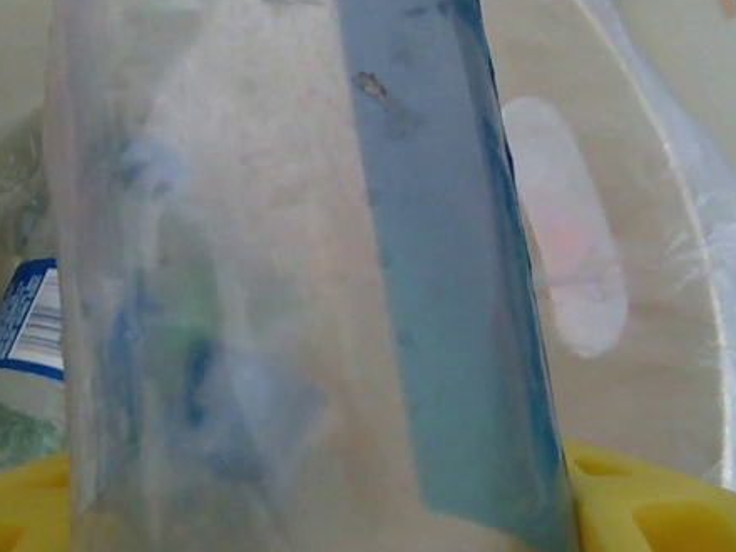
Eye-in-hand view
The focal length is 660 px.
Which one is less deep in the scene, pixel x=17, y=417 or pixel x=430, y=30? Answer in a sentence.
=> Of pixel x=17, y=417 and pixel x=430, y=30, the camera is closer to pixel x=430, y=30.
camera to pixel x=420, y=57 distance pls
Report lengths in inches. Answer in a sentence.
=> The estimated depth of pixel x=420, y=57 from the camera is 2.9 in.
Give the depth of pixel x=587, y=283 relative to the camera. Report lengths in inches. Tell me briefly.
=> The image puts pixel x=587, y=283 at a depth of 8.4 in.
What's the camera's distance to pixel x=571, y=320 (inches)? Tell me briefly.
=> Pixel x=571, y=320 has a depth from the camera of 8.7 in.
